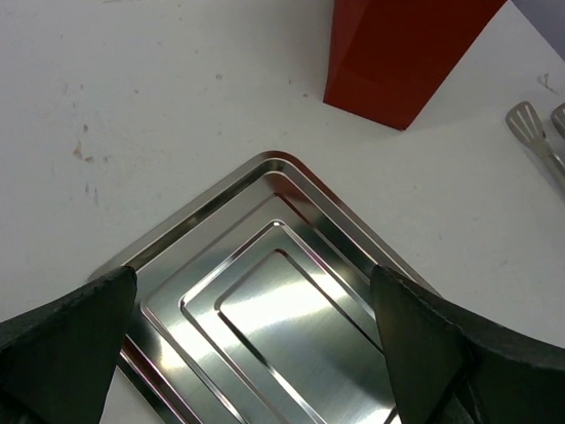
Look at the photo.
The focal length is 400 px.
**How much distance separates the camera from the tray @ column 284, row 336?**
0.353 meters.

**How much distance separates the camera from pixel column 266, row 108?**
0.468 meters.

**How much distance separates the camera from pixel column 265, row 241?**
0.388 meters.

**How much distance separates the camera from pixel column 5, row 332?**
0.083 meters.

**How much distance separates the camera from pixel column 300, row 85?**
0.501 meters.

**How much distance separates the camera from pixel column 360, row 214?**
0.436 meters.

